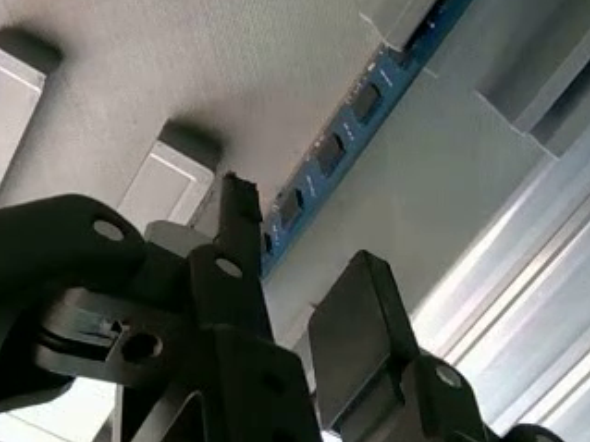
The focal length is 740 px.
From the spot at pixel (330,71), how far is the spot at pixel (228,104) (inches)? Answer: About 1.1 in apart.
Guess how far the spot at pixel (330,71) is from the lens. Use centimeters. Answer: Roughly 19.1 cm.
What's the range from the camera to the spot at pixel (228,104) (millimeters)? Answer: Looks like 193 mm.
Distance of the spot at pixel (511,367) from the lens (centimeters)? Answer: It's about 24.0 cm away.
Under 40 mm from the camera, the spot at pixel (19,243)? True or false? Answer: false
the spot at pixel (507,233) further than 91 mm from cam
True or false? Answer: true
